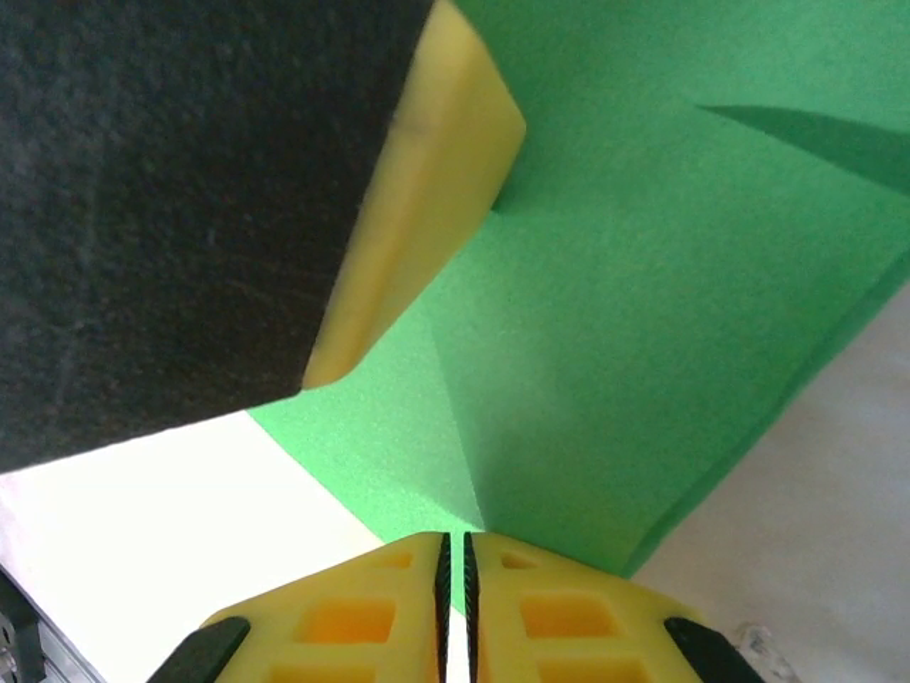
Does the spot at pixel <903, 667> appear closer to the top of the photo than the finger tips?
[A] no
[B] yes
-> A
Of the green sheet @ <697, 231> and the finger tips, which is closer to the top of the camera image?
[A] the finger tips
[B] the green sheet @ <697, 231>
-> B
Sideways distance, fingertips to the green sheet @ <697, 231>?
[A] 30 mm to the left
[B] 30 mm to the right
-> B
